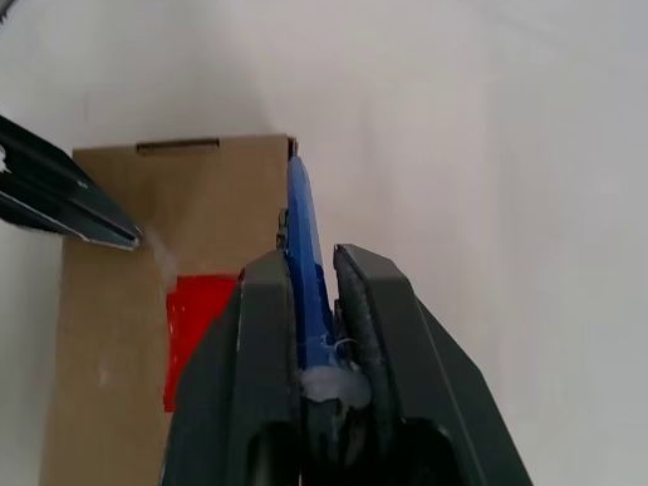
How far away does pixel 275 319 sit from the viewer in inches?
2.68

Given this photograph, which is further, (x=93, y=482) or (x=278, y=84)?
(x=278, y=84)

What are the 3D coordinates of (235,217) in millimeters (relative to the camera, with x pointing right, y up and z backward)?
(-33, 9, -181)

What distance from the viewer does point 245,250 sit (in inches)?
7.00

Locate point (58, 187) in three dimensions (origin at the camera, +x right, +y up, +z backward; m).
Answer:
(-0.094, 0.019, -0.167)

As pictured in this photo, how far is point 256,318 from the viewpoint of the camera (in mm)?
68

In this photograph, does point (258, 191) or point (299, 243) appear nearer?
point (299, 243)

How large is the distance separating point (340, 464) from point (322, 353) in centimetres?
1.4

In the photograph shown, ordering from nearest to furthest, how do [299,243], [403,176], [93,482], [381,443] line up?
[381,443] < [299,243] < [93,482] < [403,176]

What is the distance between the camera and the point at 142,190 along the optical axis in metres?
0.184

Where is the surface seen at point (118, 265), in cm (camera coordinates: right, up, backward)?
(-7.6, -0.8, -17.7)

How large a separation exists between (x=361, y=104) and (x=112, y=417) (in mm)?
182

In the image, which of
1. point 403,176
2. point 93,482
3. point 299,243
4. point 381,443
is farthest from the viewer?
point 403,176

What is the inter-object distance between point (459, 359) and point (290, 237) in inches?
1.58

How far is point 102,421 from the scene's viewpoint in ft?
0.539

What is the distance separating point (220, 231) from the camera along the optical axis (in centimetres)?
18.0

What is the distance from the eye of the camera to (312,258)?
0.088 meters

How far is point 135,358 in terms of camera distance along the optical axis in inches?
6.65

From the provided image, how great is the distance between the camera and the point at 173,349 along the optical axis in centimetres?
16.8

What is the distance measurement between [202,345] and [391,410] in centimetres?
2.6

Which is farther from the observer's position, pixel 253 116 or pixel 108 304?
pixel 253 116
